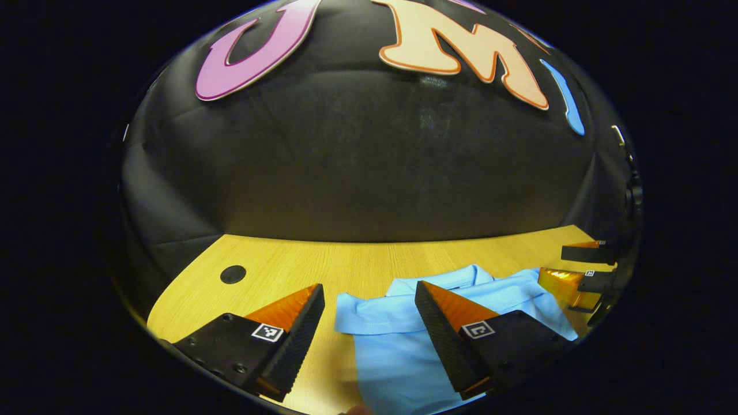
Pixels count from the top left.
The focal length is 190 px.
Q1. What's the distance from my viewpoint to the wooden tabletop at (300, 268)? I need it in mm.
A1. 266

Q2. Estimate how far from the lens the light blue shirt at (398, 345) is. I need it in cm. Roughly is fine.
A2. 14

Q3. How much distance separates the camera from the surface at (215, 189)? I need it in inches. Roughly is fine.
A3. 11

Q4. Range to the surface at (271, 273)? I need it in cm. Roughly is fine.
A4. 25

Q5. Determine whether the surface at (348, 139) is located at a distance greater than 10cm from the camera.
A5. Yep

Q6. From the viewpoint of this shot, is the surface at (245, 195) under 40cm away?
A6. Yep

